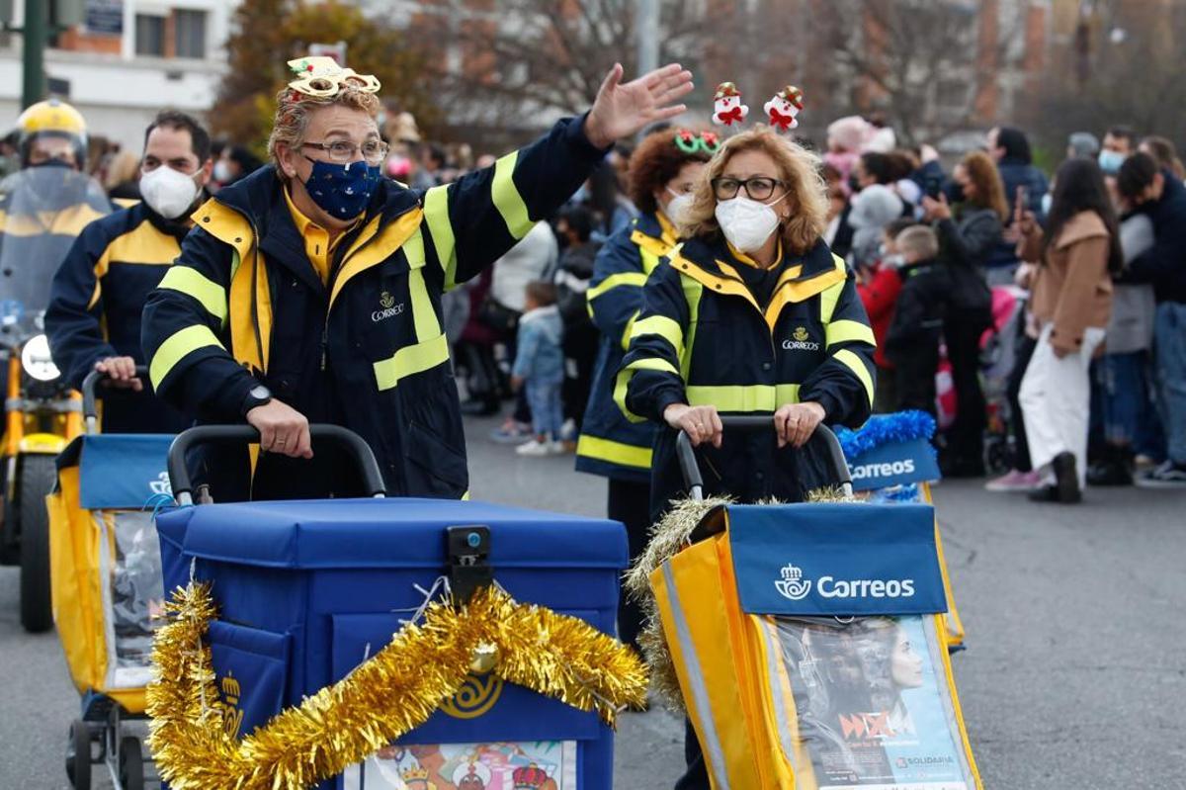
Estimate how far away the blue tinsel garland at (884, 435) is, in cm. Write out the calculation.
Opposite edges: (840, 443), (935, 420)
Real size ≈ 33.6 cm
Size in the image = √((935 − 840)² + (443 − 420)²) = 98 px
Focal length ≈ 2020 px
Depth = focal length × real size / size in the image = 2020 × 33.6 / 98 = 692.6 cm
